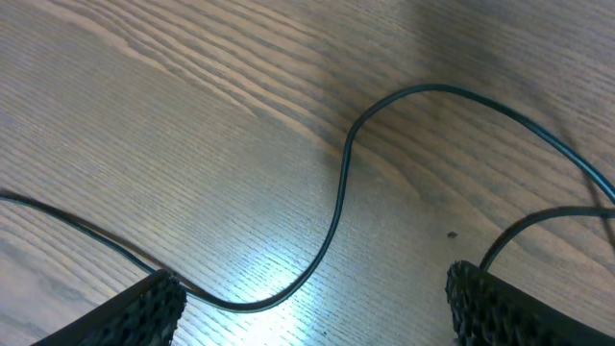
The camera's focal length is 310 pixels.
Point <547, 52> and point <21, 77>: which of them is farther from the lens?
point <21, 77>
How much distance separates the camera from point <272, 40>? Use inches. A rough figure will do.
9
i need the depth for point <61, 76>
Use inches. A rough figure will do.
10
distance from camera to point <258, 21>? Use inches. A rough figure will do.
9
